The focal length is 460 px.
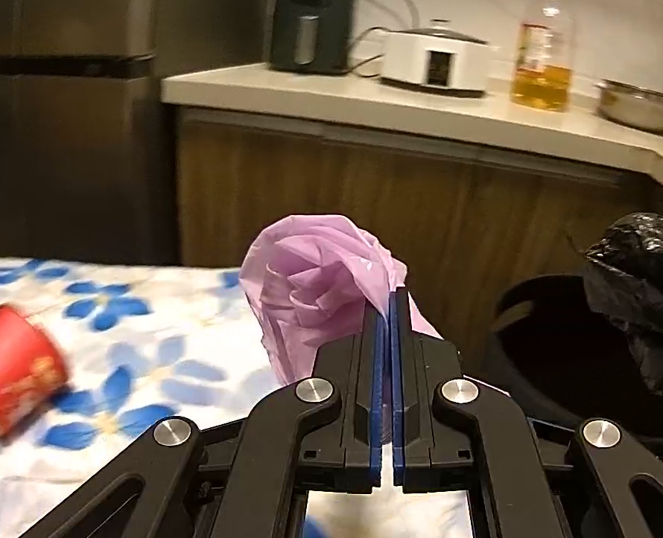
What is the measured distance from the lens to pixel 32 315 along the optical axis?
37.4 centimetres

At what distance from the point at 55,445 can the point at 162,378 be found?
0.11 meters

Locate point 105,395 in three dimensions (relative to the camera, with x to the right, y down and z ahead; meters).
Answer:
(-0.176, 0.104, 0.313)

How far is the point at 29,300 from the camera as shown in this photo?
1.281 feet

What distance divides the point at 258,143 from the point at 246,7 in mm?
516

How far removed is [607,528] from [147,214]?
0.95 meters

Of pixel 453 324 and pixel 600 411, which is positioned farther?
pixel 453 324

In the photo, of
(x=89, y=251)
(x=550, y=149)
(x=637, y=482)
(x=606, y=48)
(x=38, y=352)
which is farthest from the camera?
(x=606, y=48)

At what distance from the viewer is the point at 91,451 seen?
0.868ft

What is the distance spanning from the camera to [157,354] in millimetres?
371

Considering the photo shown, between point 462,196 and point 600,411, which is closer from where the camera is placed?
point 600,411

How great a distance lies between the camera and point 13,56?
0.76m

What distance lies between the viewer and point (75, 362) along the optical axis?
1.103 ft

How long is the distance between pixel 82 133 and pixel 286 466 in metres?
0.94

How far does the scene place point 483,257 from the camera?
86.7 cm

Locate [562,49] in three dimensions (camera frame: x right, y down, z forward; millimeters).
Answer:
(571, -534, 925)

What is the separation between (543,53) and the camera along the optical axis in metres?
0.93

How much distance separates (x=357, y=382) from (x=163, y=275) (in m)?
0.45

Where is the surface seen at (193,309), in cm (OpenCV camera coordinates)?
(-14.2, 4.4, 45.4)

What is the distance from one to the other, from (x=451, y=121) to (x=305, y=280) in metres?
0.69

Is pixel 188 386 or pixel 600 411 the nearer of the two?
pixel 188 386

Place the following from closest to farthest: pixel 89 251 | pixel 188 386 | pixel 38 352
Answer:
pixel 38 352
pixel 188 386
pixel 89 251

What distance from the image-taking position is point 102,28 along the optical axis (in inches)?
27.11
